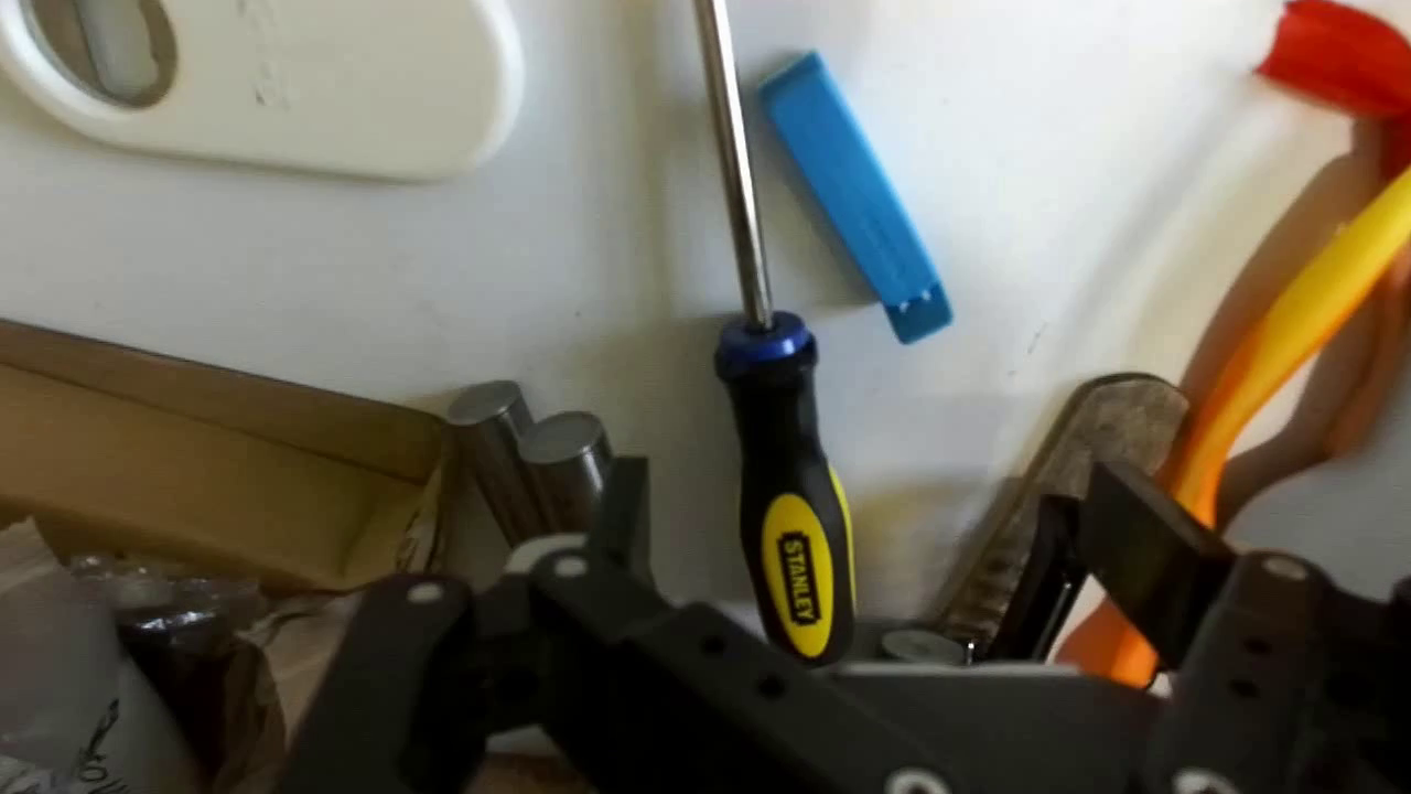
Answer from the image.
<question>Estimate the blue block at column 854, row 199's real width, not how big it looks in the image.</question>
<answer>1.4 centimeters</answer>
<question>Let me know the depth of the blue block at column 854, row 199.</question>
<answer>15.9 centimeters</answer>
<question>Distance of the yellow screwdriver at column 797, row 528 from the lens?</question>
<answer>18.4 centimeters</answer>
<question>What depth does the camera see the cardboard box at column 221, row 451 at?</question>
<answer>19.6 centimeters</answer>
